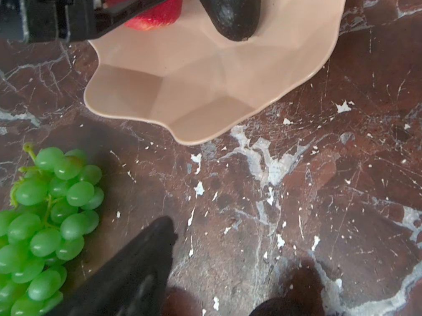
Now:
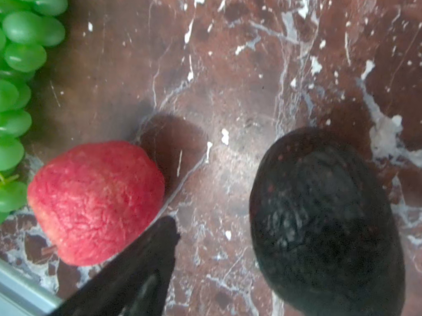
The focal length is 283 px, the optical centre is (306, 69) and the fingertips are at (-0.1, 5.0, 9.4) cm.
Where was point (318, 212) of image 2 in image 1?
out of view
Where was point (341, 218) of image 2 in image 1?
out of view
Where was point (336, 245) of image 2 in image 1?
out of view
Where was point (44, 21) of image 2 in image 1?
[87, 217]
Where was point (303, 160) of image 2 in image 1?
out of view
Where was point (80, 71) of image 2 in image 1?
[106, 251]
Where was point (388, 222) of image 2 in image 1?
out of view
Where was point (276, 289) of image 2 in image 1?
out of view
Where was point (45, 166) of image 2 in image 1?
out of view
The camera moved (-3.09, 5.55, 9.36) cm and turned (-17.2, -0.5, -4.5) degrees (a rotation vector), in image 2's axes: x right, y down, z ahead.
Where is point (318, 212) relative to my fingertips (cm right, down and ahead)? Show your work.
Same point in image 1: out of view, so can't triangulate
Depth ≈ 10.0 cm
Right of the camera ≈ 0.4 cm
Down from the camera ≈ 4.7 cm
Offset = (right, down, depth) − fingertips = (0.4, 4.7, 10.0) − (-0.1, 5.0, 9.4) = (0.5, -0.3, 0.6) cm
Is that point where the fingertips would close? maybe
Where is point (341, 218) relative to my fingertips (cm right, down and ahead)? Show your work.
Same point in image 1: out of view, so can't triangulate
Depth ≈ 9.9 cm
Right of the camera ≈ 1.2 cm
Down from the camera ≈ 4.9 cm
Offset = (right, down, depth) − fingertips = (1.2, 4.9, 9.9) − (-0.1, 5.0, 9.4) = (1.3, -0.1, 0.5) cm
Is that point where the fingertips would close? yes
